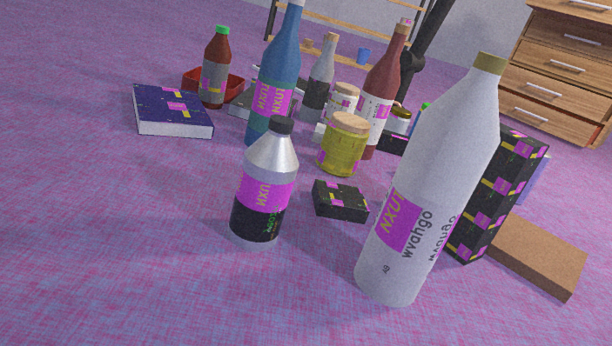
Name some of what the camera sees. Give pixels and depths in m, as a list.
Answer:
- book (171, 113): 0.748 m
- bottle (215, 69): 0.866 m
- jar (398, 120): 1.009 m

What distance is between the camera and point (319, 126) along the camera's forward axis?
0.93m

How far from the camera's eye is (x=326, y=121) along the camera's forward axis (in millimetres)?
1017

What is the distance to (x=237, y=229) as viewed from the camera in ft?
1.62

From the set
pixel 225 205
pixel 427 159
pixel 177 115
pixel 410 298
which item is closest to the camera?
pixel 427 159

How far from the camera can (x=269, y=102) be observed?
0.73m

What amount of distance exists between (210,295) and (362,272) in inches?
7.56

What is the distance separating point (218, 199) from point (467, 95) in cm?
37.8

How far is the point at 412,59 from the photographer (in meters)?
1.22

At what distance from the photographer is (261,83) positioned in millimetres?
724

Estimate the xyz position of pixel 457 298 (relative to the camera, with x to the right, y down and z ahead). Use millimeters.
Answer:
(210, 175, 532)

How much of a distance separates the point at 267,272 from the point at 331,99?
62.0 cm

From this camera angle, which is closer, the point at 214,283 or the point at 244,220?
the point at 214,283

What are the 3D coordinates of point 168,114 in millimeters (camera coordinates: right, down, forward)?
(-267, -114, 741)

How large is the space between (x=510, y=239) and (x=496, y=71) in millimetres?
419

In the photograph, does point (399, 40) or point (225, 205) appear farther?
point (399, 40)

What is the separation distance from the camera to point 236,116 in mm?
910

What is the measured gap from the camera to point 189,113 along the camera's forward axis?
773 millimetres
